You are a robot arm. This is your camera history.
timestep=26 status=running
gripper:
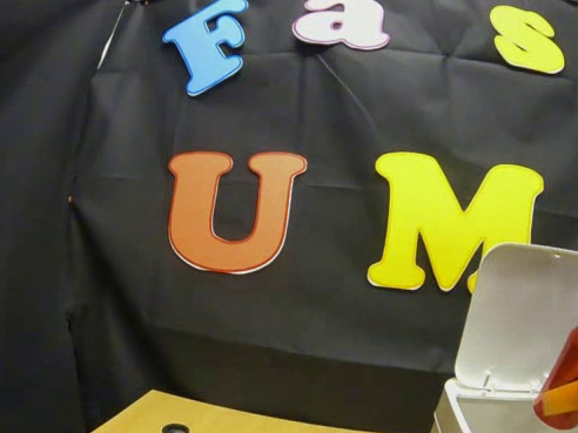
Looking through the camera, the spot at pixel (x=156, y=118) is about 77.7 cm away.
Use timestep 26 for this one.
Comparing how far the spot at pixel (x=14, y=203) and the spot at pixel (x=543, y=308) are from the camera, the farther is the spot at pixel (x=14, y=203).
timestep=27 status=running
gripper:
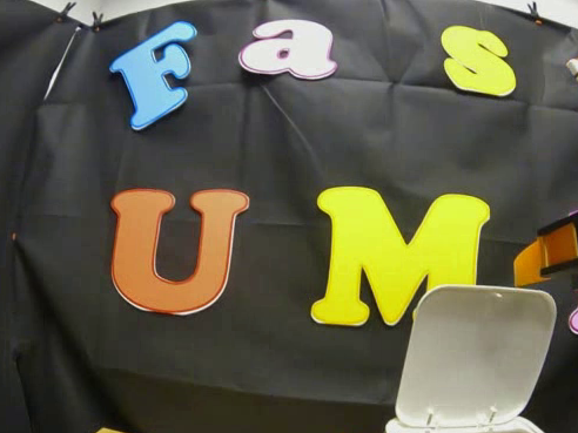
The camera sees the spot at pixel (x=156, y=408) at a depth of 59.0 cm.
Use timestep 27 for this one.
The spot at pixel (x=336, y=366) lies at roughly 58.6 cm from the camera.
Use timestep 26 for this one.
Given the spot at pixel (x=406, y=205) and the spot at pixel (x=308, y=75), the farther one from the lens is the spot at pixel (x=308, y=75).
